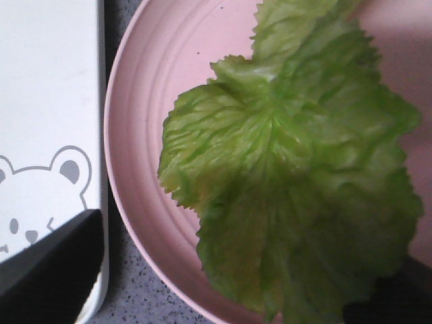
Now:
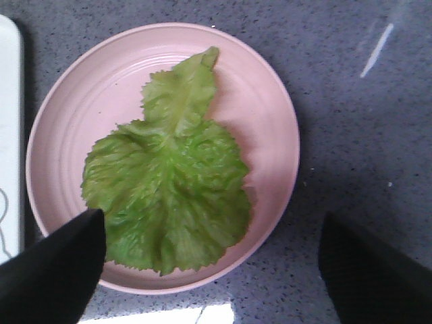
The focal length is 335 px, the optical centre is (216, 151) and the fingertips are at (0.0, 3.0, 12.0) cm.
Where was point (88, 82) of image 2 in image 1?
[182, 5]
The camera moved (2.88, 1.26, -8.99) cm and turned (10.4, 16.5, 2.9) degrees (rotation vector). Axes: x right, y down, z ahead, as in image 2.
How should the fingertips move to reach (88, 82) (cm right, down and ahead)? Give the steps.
Same point in image 1: (182, 5)
Lens distortion: small, but there's too little parallax to triangulate reliably
Depth by eye ≈ 27.4 cm
Right of the camera = (x - centre x) * depth / focal length = (88 - 216) * 27.4 / 335 = -10.5 cm
Down from the camera = (y - centre y) * depth / focal length = (82 - 151) * 27.4 / 335 = -5.6 cm
Offset = (right, down, depth) - fingertips = (-10.5, -5.6, 27.4) - (0.0, 3.0, 12.0) = (-10.5, -8.6, 15.4) cm
Between the fingers? no
